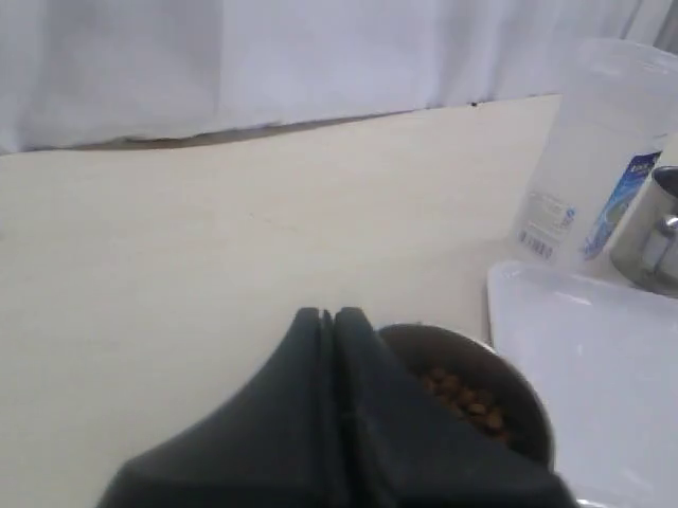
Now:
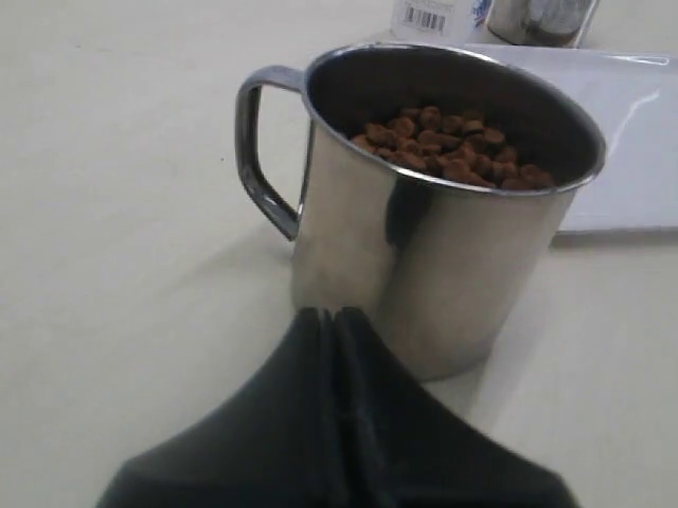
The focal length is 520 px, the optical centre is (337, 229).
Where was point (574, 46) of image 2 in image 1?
out of view
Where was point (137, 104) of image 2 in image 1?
[271, 274]
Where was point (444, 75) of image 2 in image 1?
[470, 360]
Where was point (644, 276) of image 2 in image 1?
out of view
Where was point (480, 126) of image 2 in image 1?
[483, 410]
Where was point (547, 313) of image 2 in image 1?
out of view
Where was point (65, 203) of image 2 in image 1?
[192, 354]
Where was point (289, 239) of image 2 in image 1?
hidden
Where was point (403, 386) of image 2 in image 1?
on the gripper
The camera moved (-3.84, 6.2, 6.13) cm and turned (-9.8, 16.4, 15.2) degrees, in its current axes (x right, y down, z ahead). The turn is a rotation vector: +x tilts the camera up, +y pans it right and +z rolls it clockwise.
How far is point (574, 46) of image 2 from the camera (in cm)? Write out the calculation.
Same point in image 1: out of view, so can't triangulate
Depth ≈ 41.9 cm
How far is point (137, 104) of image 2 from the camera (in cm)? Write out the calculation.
Same point in image 1: (271, 274)
Lens distortion: small
Corrected for the turn = (271, 274) rotated by (9.8, -16.4, -15.2) degrees = (115, 223)
Shift in y = 223 − 104 = 119 px
Pixels from centre = 223 − 229 = -6 px
Depth = (focal length × move down − pixels from centre × move ahead) ÷ shift = (520 × 6.2 − (-6) × 6.13) ÷ 119 = (3224 − (-36.78)) ÷ 119 = 3260.78 ÷ 119 = 27.4 cm
